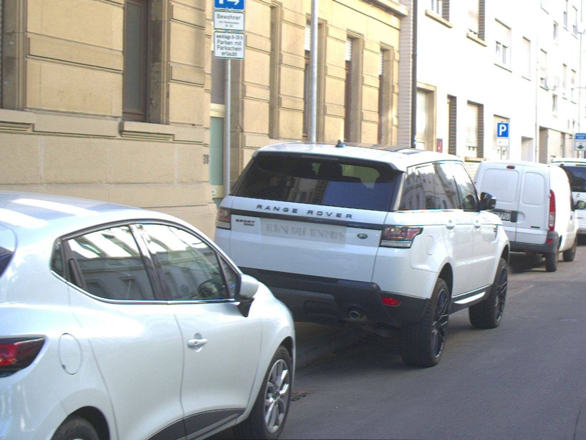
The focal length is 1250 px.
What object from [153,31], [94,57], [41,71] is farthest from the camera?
[153,31]

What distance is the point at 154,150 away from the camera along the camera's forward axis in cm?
1360

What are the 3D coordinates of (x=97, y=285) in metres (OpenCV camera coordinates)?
(-0.85, 0.29, 5.51)

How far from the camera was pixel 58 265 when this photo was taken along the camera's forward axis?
5.28m

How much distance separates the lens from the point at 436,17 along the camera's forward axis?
27362 mm

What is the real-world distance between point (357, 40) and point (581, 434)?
1622cm

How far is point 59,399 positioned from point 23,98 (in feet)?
22.4

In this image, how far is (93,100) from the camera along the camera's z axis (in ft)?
40.4

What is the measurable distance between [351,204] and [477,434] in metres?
2.57

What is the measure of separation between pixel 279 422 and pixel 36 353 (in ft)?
9.55

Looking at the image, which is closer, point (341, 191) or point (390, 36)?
point (341, 191)

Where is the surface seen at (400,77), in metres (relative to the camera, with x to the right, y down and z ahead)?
(2.24, -2.93, 25.95)

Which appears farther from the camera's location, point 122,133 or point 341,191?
point 122,133

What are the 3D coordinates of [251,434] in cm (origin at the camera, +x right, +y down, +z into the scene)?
(-24, 123, 726)

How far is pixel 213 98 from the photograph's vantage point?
15.4m

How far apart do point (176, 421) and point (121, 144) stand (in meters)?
7.19

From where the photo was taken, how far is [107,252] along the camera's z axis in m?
5.76

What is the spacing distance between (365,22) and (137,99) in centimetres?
1000

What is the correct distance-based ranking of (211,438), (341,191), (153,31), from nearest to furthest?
(211,438) < (341,191) < (153,31)

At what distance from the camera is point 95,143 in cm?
1233

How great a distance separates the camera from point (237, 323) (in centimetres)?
675

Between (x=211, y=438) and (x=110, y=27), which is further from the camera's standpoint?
(x=110, y=27)

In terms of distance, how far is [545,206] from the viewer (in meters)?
20.6
